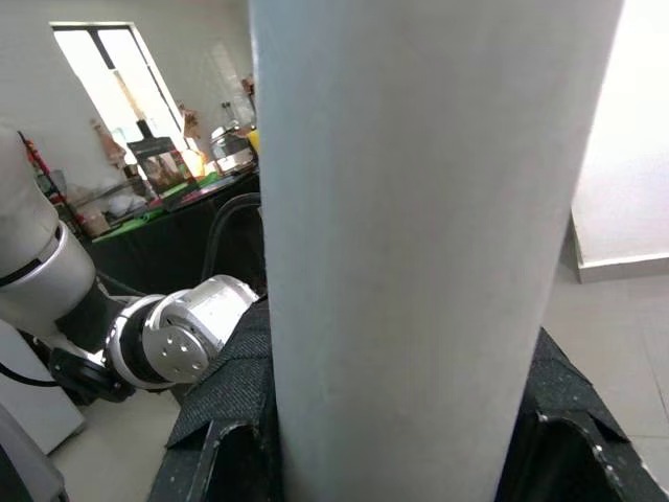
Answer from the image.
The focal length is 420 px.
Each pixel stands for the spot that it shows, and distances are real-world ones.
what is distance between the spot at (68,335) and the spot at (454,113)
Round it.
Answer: It's about 34 cm.
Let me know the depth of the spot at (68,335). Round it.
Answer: 30 cm.
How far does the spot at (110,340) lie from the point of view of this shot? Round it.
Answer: Looks like 30 cm.
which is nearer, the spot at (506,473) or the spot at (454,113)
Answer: The closer one is the spot at (454,113).
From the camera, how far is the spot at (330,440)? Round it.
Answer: Depth: 6 cm.
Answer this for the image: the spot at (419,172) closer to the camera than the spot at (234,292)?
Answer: Yes
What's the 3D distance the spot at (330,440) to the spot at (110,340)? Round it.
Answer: Best guess: 30 cm.
